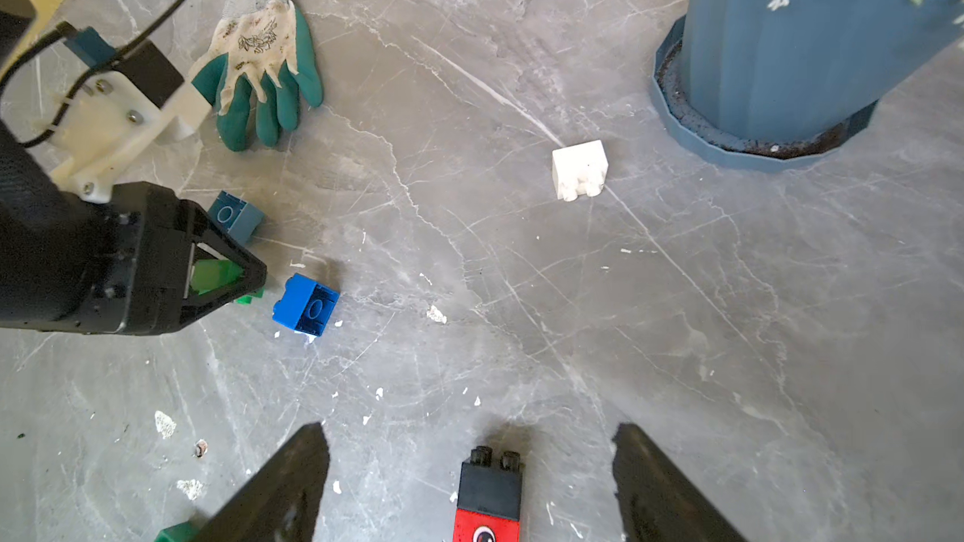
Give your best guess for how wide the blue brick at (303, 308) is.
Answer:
0.038 m
